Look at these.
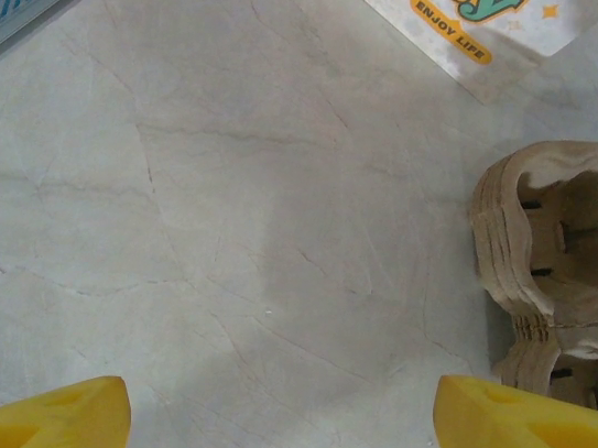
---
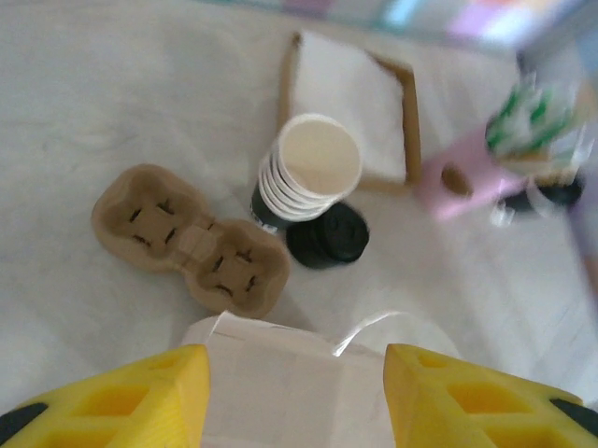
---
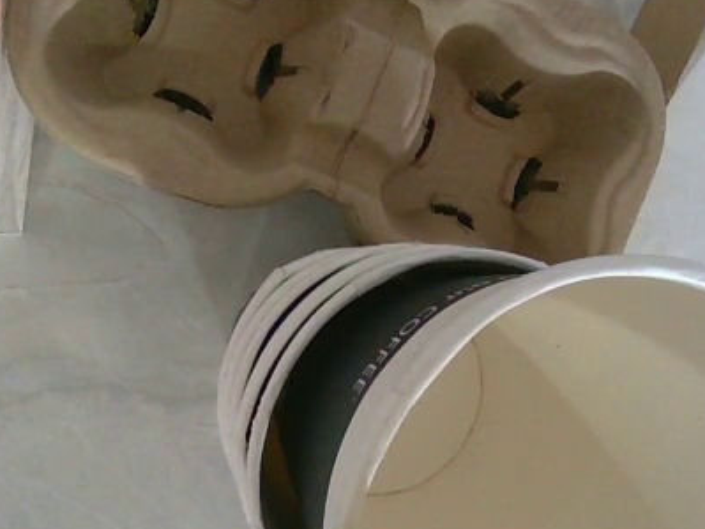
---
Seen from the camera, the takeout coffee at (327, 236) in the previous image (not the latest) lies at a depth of 0.451 meters.
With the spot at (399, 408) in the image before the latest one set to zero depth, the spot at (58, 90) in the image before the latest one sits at 0.380 meters.
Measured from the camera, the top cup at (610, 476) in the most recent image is 0.148 meters away.
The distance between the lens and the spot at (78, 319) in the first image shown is 0.252 meters.
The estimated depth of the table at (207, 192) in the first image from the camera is 0.287 meters.
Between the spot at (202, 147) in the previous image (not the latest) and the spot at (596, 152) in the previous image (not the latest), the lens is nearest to the spot at (202, 147) in the previous image (not the latest).
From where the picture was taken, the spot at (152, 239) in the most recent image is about 0.293 meters away.
